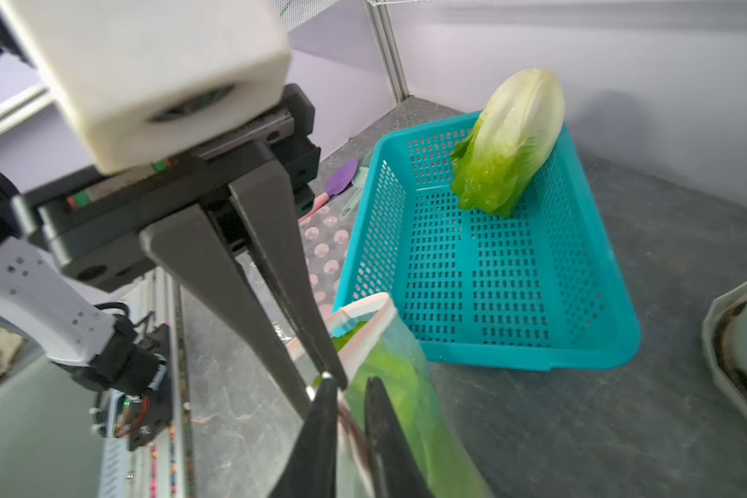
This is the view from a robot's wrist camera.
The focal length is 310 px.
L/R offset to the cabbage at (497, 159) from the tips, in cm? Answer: right 19.0 cm
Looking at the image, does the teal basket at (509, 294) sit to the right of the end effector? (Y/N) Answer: Y
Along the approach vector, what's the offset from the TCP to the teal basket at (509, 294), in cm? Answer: approximately 24.9 cm
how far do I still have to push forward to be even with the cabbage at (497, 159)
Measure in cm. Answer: approximately 33.1 cm
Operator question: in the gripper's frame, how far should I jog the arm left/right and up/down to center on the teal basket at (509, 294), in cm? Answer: right 20.0 cm; down 16.0 cm
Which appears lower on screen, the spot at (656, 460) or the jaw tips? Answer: the spot at (656, 460)
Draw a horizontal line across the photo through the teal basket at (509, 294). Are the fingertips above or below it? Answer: below
